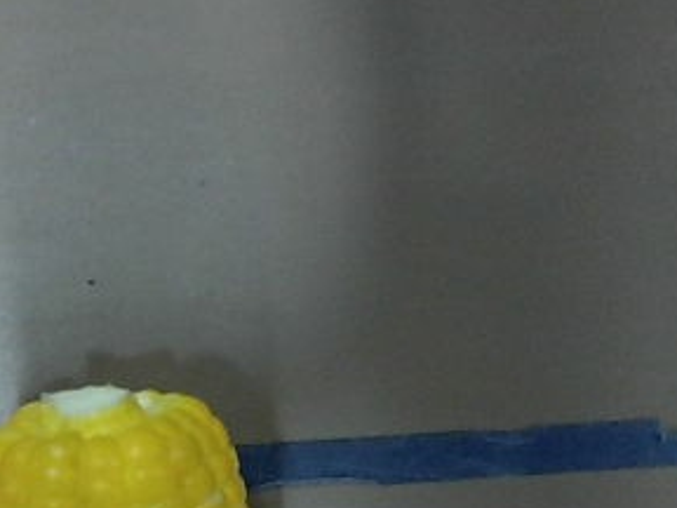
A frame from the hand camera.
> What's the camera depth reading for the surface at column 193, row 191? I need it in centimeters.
Approx. 21.3 cm.
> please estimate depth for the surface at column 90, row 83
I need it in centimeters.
Approx. 21.0 cm.
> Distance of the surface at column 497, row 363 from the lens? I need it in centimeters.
Approx. 22.1 cm.
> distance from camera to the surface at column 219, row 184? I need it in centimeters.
Approx. 21.3 cm.
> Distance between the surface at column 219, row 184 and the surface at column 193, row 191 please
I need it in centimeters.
Approx. 0.5 cm.
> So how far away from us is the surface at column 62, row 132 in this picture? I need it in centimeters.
Approx. 21.0 cm.
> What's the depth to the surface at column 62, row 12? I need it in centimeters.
Approx. 20.8 cm.
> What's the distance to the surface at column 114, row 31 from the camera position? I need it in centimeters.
Approx. 20.9 cm.
